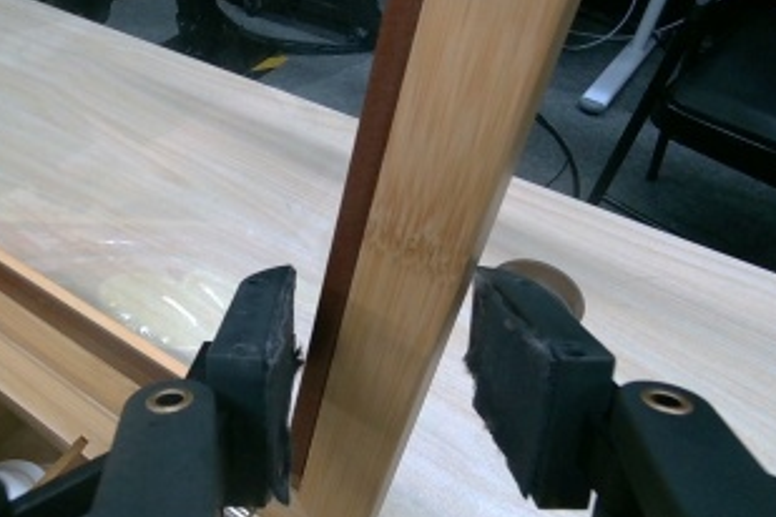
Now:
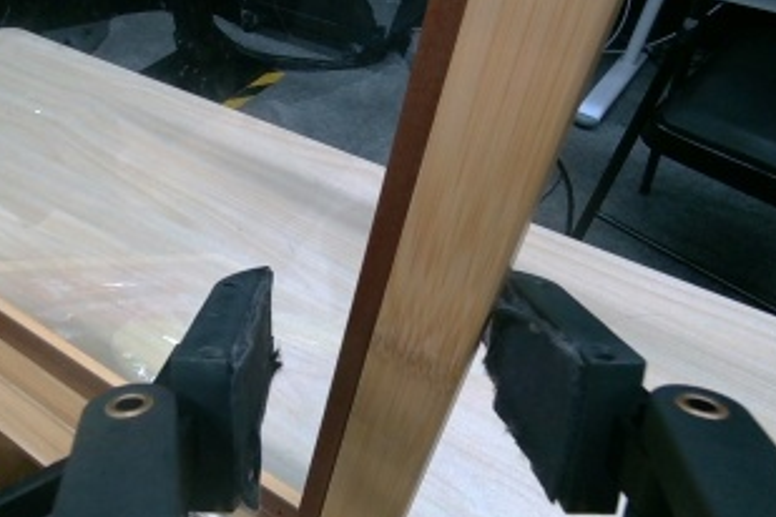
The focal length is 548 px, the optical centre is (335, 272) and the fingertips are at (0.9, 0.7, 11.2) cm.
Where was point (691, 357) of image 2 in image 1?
[705, 319]
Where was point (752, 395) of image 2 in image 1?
[768, 357]
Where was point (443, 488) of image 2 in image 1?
[444, 447]
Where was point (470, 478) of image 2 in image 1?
[473, 439]
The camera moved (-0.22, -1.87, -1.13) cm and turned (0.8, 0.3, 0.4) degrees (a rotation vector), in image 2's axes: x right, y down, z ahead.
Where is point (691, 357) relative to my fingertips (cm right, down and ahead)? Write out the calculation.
Match in image 1: (705, 319)
Lens distortion: small
Without the rotation = (705, 319) rotated by (-0.8, -0.3, -0.4) degrees = (702, 324)
Parallax in y = 324 - 357 = -33 px
Pixels from centre = 324 - 272 = 52 px
Depth = (focal length * move down - pixels from centre * move ahead) / parallax = (548 * (-1.87) - 52 * (-1.13)) / (-33) = (-1024.76 - (-58.76)) / (-33) = -966 / (-33) = 29.3 cm
Right of the camera ≈ 19.2 cm
Down from the camera ≈ 4.6 cm
Offset = (right, down, depth) - fingertips = (19.2, 4.6, 29.3) - (0.9, 0.7, 11.2) = (18.3, 3.9, 18.1) cm
If I closed now, would that point be between the fingertips? no
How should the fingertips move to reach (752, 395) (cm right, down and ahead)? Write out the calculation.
Match in image 1: (768, 357)
Lens distortion: small
Without the rotation = (768, 357) rotated by (-0.8, -0.3, -0.4) degrees = (765, 361)
Parallax in y = 361 - 395 = -34 px
Pixels from centre = 361 - 272 = 89 px
Depth = (focal length * move down - pixels from centre * move ahead) / parallax = (548 * (-1.87) - 89 * (-1.13)) / (-34) = (-1024.76 - (-100.57)) / (-34) = -924.19 / (-34) = 27.2 cm
Right of the camera ≈ 21.0 cm
Down from the camera ≈ 6.1 cm
Offset = (right, down, depth) - fingertips = (21.0, 6.1, 27.2) - (0.9, 0.7, 11.2) = (20.1, 5.4, 16.0) cm
If I closed now, would that point be between the fingertips? no
